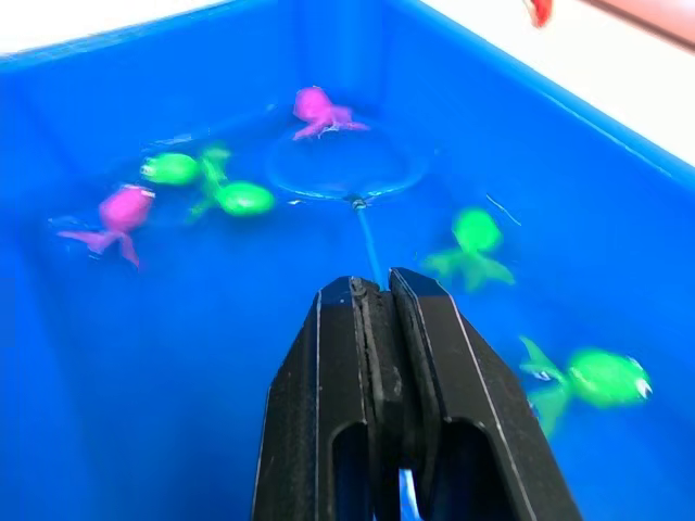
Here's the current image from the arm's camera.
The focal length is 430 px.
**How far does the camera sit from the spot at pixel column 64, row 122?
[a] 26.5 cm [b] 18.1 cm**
[b] 18.1 cm

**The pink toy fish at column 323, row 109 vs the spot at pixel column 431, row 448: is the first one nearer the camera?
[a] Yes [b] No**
[b] No

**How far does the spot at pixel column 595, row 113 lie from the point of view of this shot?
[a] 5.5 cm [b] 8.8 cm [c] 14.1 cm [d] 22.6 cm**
[c] 14.1 cm

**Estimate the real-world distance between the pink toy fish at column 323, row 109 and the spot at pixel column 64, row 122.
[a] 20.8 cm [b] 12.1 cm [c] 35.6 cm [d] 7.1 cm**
[b] 12.1 cm

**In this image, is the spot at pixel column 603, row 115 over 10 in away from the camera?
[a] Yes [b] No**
[b] No

